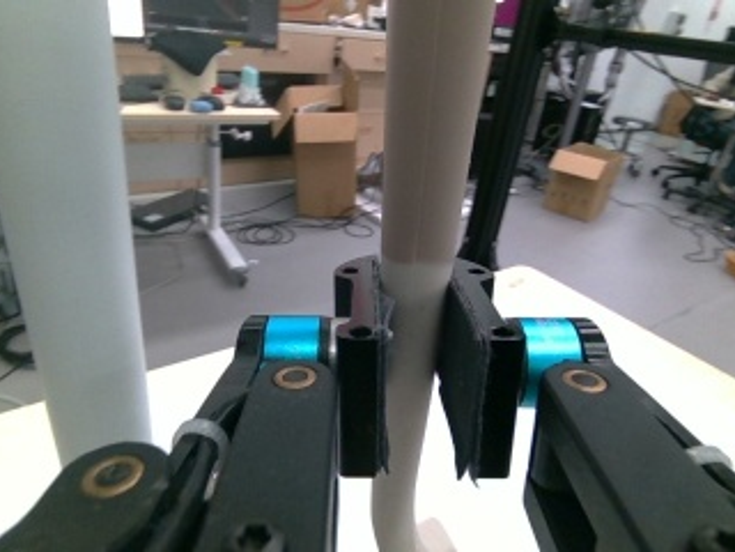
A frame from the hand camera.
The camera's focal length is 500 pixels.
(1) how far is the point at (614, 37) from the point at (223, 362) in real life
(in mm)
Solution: 1129 millimeters
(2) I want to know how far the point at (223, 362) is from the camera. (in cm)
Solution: 52.2 centimeters
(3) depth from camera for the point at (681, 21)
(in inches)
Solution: 152.9 inches
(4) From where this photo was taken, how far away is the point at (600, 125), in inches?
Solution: 139.4 inches
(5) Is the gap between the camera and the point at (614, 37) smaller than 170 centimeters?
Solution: yep
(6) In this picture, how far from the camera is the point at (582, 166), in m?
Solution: 2.763 meters
